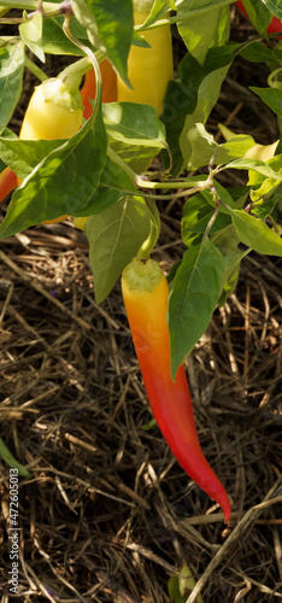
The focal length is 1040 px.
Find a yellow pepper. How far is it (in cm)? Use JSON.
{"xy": [52, 116], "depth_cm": 52.3}
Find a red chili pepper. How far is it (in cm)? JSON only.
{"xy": [158, 373], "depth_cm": 61.7}
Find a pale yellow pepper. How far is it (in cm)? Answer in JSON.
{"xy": [148, 66], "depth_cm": 58.0}
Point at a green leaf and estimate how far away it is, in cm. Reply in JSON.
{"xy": [193, 298], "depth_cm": 51.3}
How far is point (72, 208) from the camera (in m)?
0.495
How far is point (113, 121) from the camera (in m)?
0.517
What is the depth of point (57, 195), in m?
0.485
